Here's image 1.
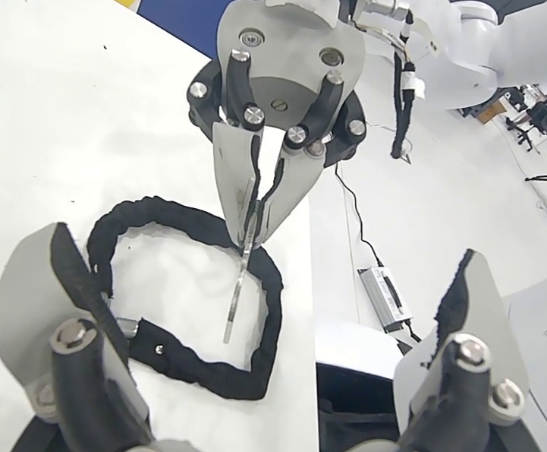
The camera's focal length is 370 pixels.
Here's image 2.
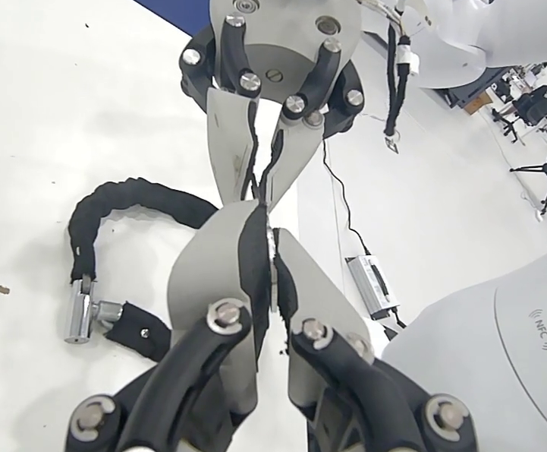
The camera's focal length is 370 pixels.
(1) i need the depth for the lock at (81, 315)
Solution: roughly 0.276 metres
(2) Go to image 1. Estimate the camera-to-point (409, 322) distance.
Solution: roughly 1.465 metres
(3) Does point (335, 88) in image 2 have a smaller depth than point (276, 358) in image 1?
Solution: yes
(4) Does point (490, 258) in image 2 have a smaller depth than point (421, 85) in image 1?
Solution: no
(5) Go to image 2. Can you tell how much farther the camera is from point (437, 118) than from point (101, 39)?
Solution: roughly 3.227 metres
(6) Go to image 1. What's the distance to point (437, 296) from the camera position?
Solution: roughly 1.824 metres
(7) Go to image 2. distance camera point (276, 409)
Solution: roughly 0.341 metres
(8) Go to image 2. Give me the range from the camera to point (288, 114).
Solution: roughly 0.153 metres
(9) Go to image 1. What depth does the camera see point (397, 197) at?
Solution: roughly 2.177 metres
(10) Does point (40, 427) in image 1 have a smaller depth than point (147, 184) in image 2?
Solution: yes
